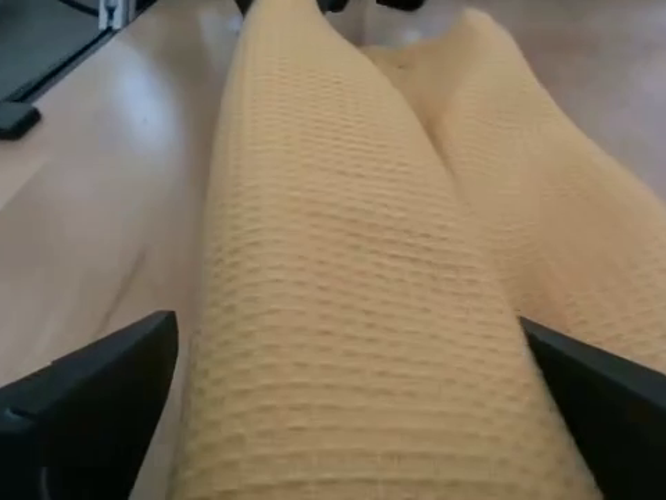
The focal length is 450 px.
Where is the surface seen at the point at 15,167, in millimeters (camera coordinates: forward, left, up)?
(191, 142, 37)

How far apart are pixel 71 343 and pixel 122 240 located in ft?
0.14

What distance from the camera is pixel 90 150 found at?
20.0cm

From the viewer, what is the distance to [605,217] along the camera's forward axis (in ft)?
0.44

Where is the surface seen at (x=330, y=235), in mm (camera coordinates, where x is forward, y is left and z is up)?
(96, 1, 3)

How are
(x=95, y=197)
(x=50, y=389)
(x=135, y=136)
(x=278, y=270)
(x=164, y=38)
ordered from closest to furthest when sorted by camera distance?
(x=50, y=389)
(x=278, y=270)
(x=95, y=197)
(x=135, y=136)
(x=164, y=38)

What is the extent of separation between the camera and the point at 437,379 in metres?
0.08

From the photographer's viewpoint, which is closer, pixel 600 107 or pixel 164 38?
pixel 600 107

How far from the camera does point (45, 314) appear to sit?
13.1 cm

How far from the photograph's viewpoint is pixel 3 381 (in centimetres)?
11.5

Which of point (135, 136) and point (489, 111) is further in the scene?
point (135, 136)

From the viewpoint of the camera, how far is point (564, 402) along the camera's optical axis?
0.285 ft

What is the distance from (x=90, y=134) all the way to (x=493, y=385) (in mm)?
211

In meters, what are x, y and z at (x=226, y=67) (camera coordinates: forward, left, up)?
(0.267, 0.064, 0.110)

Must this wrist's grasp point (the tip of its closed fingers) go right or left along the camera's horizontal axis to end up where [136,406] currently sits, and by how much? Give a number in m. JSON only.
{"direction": "left", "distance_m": 0.039}

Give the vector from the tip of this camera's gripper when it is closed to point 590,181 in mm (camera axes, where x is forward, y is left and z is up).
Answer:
(34, -76, 40)

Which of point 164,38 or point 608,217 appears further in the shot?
point 164,38

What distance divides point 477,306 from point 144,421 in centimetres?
7.2

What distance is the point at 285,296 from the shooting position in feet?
0.28

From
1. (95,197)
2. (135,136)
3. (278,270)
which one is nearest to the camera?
(278,270)

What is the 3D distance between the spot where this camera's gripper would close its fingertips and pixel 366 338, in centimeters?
2.6

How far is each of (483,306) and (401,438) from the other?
3.7cm

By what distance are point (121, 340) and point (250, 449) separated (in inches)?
1.31

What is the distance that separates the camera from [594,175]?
5.70 inches

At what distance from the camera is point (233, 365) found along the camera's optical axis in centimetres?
7.7

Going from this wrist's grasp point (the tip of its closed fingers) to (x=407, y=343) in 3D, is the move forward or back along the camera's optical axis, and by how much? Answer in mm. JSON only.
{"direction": "back", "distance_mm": 24}

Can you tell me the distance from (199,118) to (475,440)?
0.645ft
